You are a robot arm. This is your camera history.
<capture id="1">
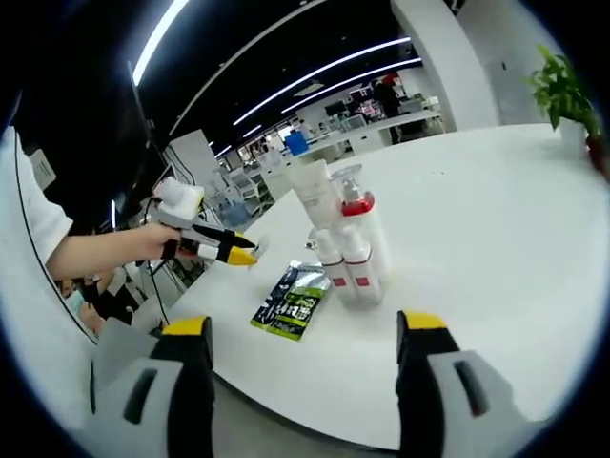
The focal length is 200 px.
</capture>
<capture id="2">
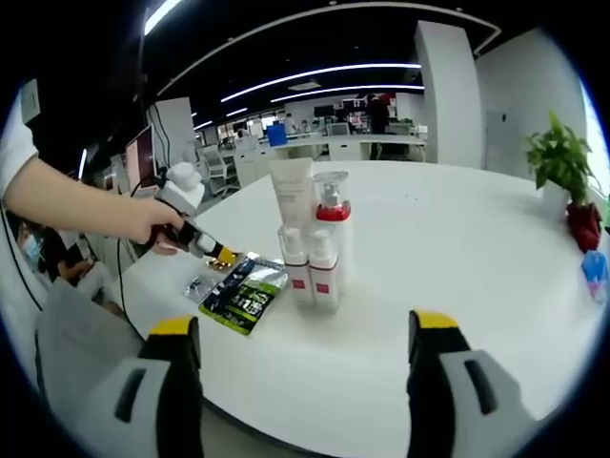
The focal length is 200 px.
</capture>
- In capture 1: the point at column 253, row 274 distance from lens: 45.5 cm
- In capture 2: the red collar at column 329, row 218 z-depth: 22.2 cm
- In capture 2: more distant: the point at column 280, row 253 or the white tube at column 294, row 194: The point at column 280, row 253
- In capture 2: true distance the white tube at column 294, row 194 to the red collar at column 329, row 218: 5.0 cm
